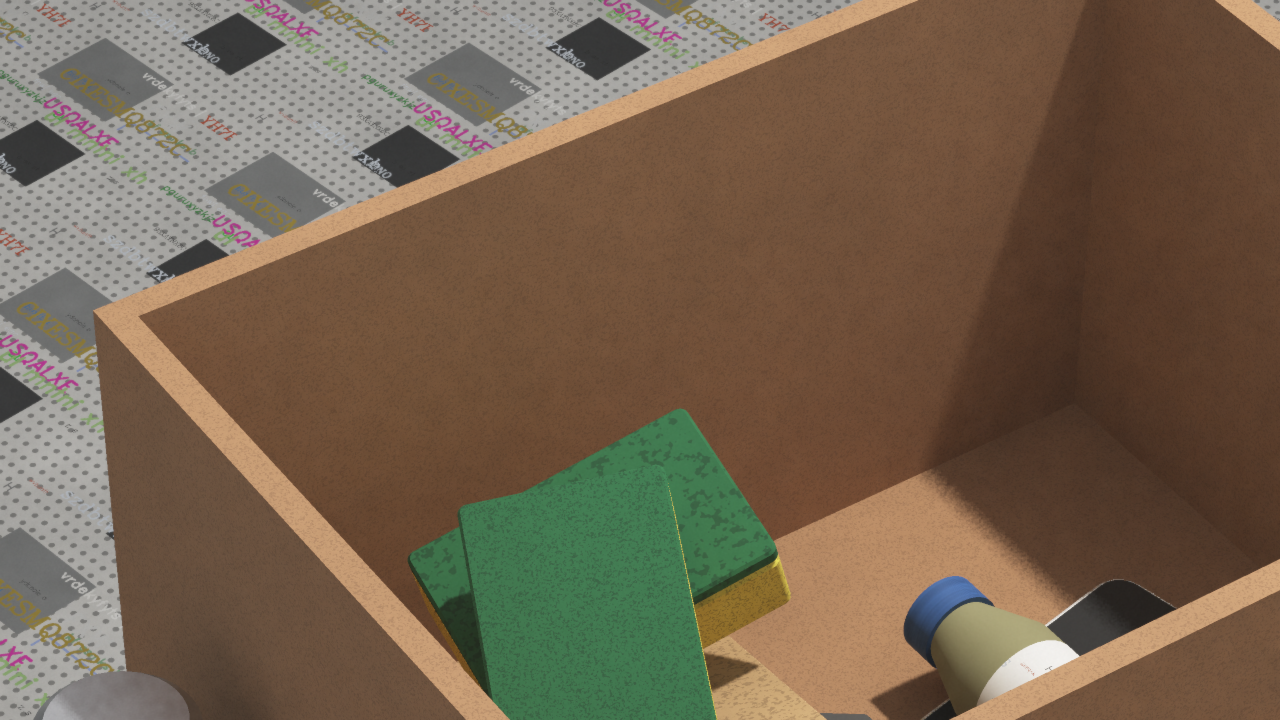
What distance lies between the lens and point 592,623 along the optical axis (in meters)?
1.450

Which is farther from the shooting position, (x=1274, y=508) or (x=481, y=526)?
(x=1274, y=508)

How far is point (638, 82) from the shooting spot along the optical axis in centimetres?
302.9

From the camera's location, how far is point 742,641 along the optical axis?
1.677 meters

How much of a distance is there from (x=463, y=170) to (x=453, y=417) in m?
0.096

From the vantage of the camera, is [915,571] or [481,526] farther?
[915,571]

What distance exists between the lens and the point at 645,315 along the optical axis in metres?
1.609

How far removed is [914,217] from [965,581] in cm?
12.8

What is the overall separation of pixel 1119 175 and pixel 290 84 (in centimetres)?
139.6

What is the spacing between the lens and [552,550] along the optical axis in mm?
1466

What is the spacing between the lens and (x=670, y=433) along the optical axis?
5.019 ft

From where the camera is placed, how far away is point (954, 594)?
1.631m

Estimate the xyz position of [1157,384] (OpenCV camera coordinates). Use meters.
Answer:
(0.186, 0.009, 1.720)

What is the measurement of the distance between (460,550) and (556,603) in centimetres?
7.2

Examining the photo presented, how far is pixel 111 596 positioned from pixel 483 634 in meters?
1.239

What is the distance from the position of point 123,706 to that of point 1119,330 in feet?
1.439

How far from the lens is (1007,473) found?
1745 mm

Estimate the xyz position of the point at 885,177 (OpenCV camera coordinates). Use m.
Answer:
(0.084, -0.062, 1.640)

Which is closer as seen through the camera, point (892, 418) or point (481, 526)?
point (481, 526)

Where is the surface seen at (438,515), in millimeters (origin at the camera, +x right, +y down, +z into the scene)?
(-67, 52, 1605)

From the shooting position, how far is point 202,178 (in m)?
2.953
